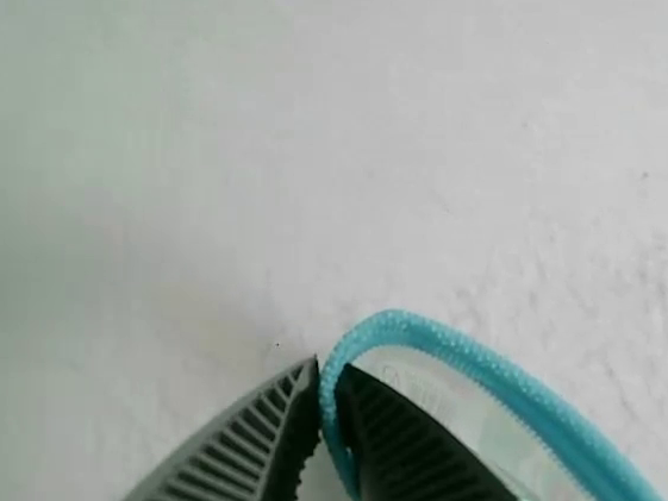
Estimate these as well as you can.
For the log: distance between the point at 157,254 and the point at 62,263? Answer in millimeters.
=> 54 millimeters
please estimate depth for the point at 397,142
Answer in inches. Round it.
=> 13 inches
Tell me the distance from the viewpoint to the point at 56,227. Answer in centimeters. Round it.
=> 32 centimeters
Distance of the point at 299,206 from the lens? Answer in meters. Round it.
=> 0.33 meters
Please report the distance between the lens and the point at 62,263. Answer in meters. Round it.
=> 0.32 meters
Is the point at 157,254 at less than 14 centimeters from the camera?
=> no
